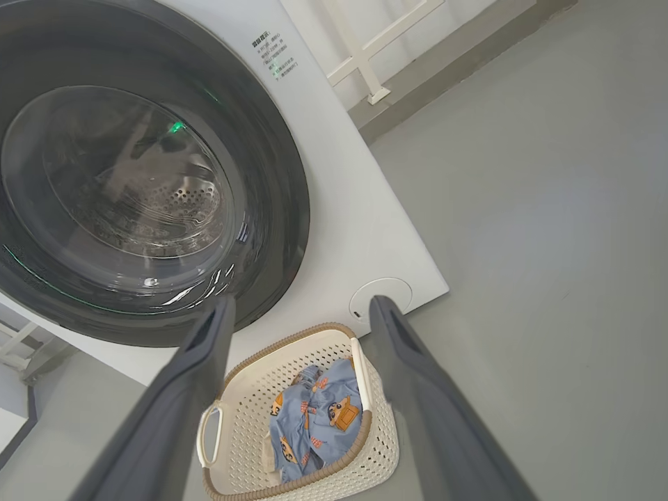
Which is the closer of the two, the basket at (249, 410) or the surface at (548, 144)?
I'd say the basket at (249, 410).
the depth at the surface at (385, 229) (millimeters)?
Roughly 498 mm from the viewpoint.
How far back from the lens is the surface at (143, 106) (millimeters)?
I'd say 352 mm.
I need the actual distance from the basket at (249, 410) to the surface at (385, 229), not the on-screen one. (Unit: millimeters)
About 388 mm, straight-line.
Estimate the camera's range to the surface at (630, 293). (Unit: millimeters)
Depth: 471 mm.
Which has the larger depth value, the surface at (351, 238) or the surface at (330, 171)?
That would be the surface at (351, 238).
